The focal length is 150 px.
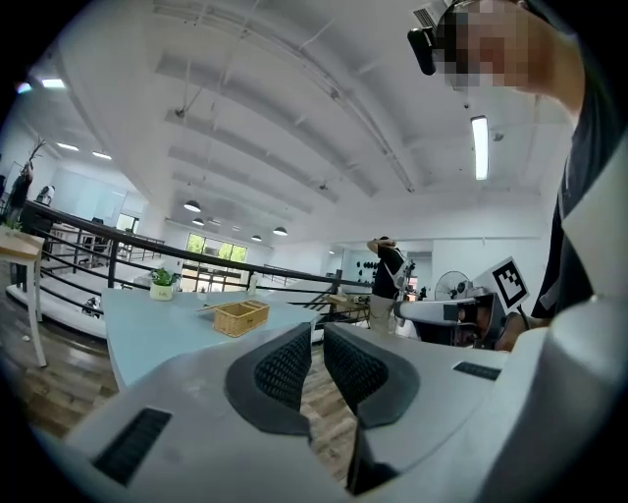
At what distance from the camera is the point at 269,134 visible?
2769mm

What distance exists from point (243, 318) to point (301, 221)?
6.388 meters

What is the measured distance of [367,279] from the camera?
573.0 cm

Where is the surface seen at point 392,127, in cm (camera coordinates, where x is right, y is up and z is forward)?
(131.7, 210.4, 194.3)

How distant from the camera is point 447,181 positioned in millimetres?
2591

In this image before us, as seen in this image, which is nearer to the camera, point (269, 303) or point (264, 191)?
point (269, 303)

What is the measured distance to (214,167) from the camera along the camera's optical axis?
149.05 inches

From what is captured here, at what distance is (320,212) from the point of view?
19.602ft

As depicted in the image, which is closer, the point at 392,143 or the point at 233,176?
the point at 392,143

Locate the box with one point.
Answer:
(239, 315)

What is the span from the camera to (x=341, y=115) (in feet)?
6.745

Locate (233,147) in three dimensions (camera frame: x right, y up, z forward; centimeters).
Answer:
(-205.6, 251.9, 295.6)

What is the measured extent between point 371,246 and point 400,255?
420 mm

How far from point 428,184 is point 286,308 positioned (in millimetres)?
4100

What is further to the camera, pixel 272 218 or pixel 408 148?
pixel 272 218

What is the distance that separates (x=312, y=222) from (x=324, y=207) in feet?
2.617

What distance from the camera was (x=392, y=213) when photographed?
366.6 cm

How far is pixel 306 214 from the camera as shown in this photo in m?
6.556
